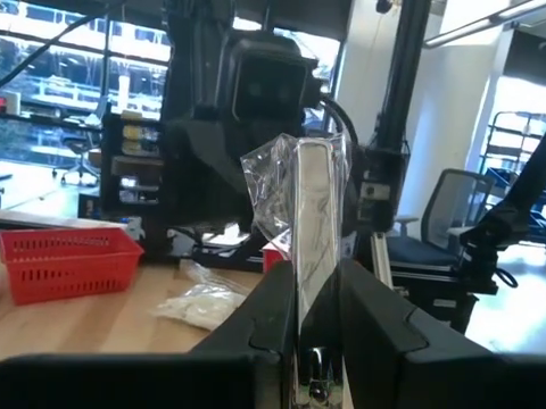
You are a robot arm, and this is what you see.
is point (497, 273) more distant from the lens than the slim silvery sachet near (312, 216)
yep
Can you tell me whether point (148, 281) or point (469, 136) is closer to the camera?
point (148, 281)
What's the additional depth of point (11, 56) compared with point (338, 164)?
roughly 389.4 centimeters
